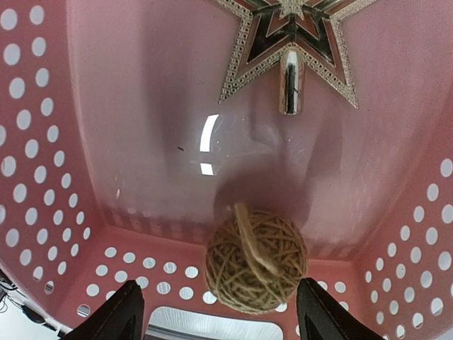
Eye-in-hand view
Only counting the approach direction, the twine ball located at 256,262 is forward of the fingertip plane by 18 mm.
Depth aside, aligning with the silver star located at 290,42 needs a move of 28 mm to the right and 95 mm up.
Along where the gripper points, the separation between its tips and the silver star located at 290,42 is 35 mm.
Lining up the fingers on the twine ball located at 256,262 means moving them 17 mm to the right and 1 mm up.
